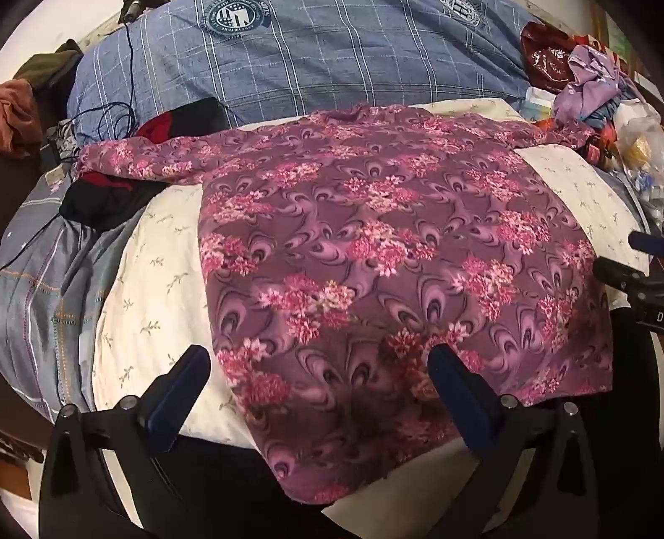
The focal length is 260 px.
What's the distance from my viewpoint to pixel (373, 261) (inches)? Around 7.7 in.
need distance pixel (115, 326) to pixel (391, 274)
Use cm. Around 26.2 cm.
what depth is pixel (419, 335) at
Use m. Around 0.167 m.
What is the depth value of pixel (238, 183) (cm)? Around 26.3 cm.
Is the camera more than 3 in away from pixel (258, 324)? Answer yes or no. Yes.
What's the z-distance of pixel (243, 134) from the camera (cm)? Around 40.3 cm.
